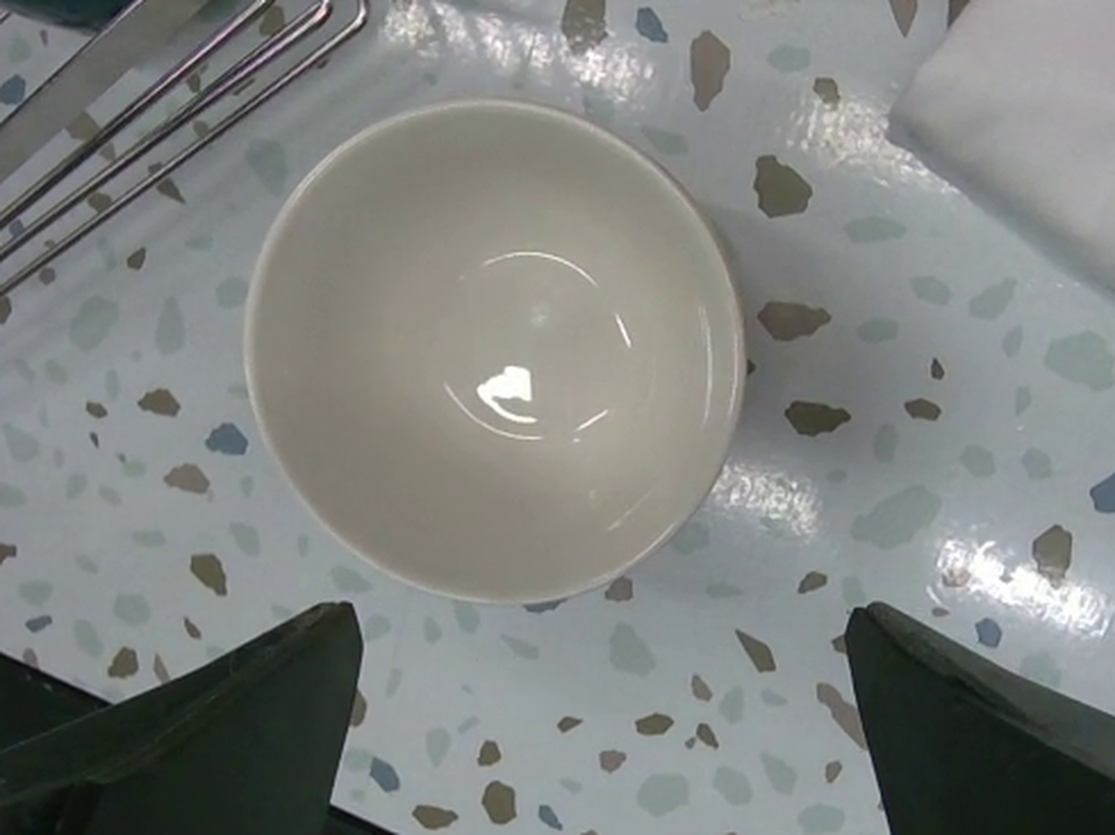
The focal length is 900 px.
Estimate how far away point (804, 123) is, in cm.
25.7
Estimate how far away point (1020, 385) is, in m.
0.259
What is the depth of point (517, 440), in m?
0.273
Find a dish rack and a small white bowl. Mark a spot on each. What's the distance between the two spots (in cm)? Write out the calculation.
Dish rack: pixel (101, 137), depth ≈ 26.4 cm
Small white bowl: pixel (494, 349), depth ≈ 26.4 cm
Offset across the image ≈ 13.4 cm
Depth offset = 26.4 − 26.4 = 0.0 cm
Total distance = √(offset across the image² + depth offset²) = √(13.4² + 0.0²) = 13.4 cm
